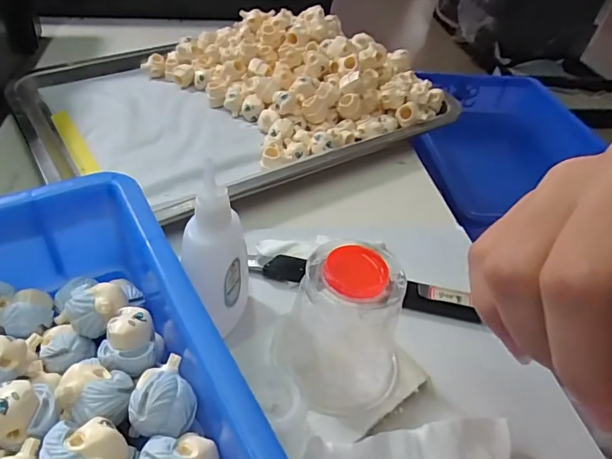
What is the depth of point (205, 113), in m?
0.39
